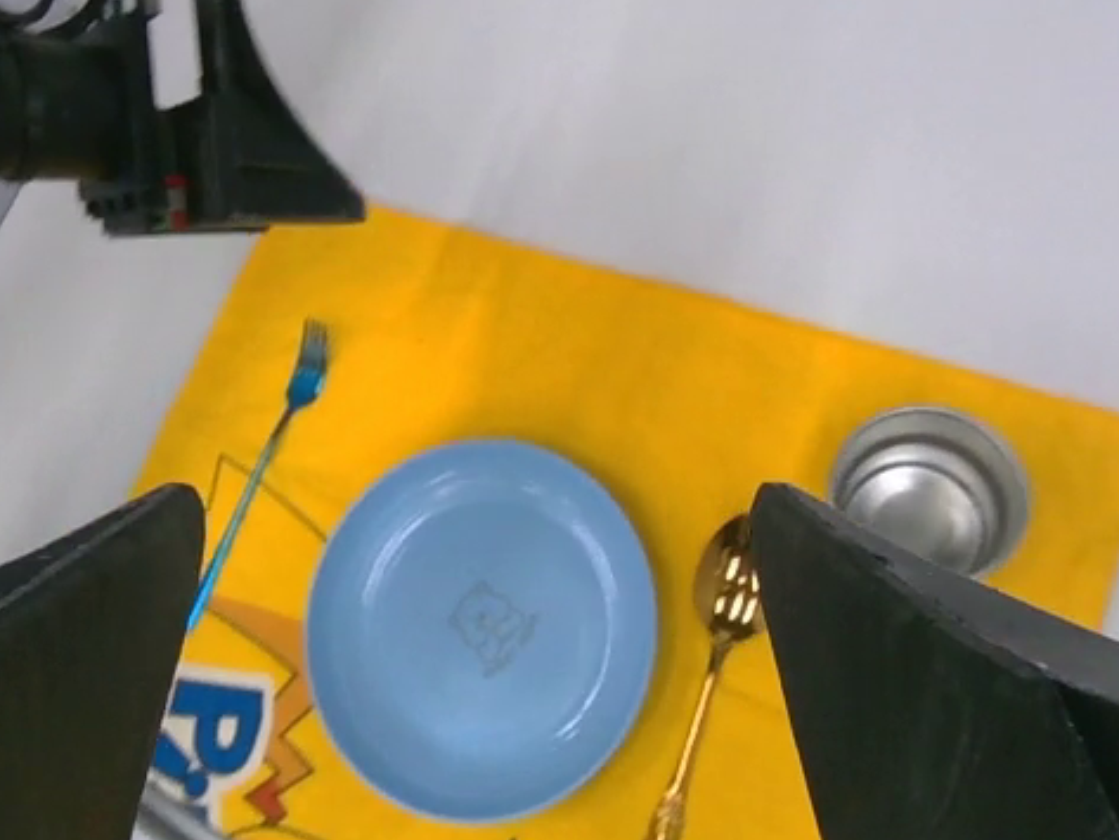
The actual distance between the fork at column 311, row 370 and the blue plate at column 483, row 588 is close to 188 mm.
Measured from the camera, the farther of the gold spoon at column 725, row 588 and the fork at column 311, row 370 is the fork.
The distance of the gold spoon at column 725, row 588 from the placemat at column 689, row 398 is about 109 mm.
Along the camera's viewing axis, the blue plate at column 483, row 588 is 518 mm out.
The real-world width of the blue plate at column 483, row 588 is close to 195 mm.
